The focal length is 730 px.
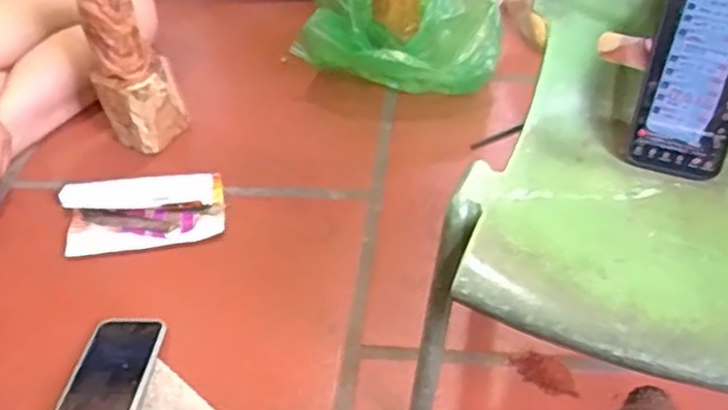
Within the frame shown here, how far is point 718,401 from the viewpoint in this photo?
27.19 inches

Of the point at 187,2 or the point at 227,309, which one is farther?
the point at 187,2

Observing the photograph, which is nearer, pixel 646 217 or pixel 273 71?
pixel 646 217

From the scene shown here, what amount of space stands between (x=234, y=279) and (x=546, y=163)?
1.404 feet

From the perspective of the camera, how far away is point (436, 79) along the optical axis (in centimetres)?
102.6

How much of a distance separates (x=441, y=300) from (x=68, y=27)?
0.75 meters

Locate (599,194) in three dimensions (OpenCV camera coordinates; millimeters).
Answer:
(192, -8, 593)

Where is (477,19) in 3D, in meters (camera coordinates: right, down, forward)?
(0.163, -0.265, 1.059)

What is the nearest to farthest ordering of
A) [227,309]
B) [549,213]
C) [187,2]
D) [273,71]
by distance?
1. [549,213]
2. [227,309]
3. [273,71]
4. [187,2]

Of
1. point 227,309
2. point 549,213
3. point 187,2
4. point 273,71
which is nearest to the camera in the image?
point 549,213

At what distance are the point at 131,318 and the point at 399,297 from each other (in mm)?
301

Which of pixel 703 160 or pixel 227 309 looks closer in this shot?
pixel 703 160

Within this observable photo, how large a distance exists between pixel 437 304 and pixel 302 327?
0.26m

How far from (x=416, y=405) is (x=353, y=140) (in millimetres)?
450

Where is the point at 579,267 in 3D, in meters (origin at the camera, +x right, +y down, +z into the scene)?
(0.158, 0.046, 0.530)

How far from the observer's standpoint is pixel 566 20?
61.5cm

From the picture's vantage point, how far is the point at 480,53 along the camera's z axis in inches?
40.26

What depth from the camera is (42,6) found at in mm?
1104

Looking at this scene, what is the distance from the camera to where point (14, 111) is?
1.03 meters

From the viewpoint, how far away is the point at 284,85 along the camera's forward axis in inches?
44.30

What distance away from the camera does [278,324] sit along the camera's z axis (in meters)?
0.85

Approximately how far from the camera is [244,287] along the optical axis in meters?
0.88

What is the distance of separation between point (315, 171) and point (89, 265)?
30.7 cm
